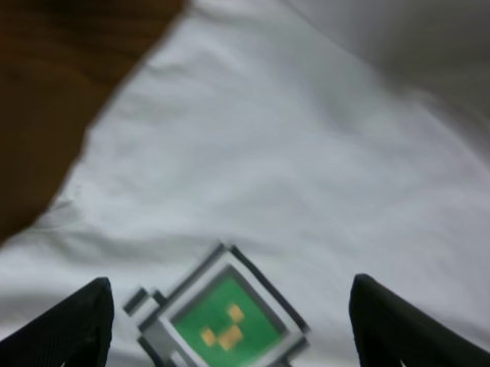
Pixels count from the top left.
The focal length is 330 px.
1. From fingertips to the white cloth located at (303, 157), what's the distance? Answer in mm.
117 mm
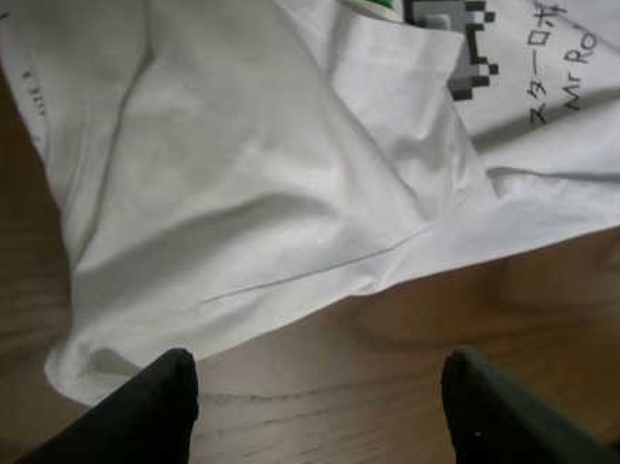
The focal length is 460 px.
2. From fingertips to the white cloth located at (275, 184), what's the distance? Answer in mm.
145 mm
